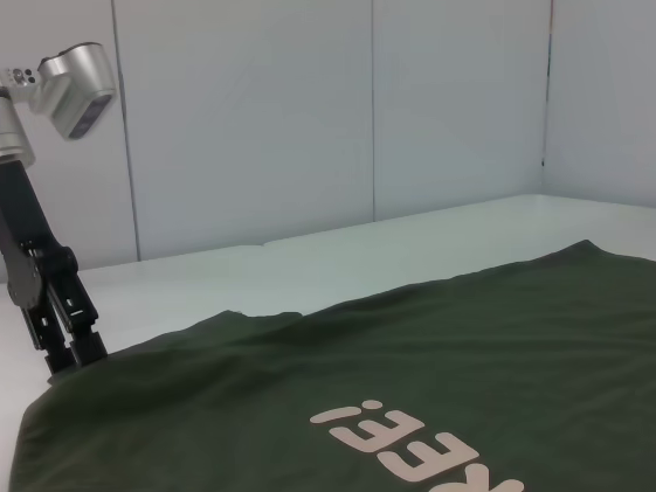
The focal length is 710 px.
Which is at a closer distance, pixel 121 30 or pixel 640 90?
pixel 121 30

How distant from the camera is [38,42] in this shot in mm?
824

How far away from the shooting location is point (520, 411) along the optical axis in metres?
0.45

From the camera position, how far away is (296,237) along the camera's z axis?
40.04 inches

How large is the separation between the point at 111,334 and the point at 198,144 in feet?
1.26

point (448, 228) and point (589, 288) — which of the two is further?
point (448, 228)

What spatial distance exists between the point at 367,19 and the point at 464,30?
20.0cm

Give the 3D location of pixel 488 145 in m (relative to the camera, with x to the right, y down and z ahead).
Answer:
(0.283, -0.178, 1.253)

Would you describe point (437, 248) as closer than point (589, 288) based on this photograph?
No

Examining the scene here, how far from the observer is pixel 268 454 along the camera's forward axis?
405mm

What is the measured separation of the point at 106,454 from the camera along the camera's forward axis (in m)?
0.41

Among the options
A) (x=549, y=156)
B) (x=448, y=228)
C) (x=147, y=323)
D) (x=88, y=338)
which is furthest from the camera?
(x=549, y=156)

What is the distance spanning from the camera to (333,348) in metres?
0.56

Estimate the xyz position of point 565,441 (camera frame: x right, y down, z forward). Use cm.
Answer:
(13.8, 11.3, 40.9)

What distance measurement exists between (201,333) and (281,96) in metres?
0.51

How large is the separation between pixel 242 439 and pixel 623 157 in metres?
0.98

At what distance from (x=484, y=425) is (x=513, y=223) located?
0.67 m

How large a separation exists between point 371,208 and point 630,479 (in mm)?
790

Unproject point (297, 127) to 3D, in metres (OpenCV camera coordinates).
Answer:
(-0.044, -0.171, 1.030)

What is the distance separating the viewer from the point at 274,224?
1033 mm

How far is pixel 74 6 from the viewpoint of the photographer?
0.84 metres

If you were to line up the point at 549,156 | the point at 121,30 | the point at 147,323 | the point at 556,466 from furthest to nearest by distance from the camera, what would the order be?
the point at 549,156, the point at 121,30, the point at 147,323, the point at 556,466

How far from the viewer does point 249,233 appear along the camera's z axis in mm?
1012
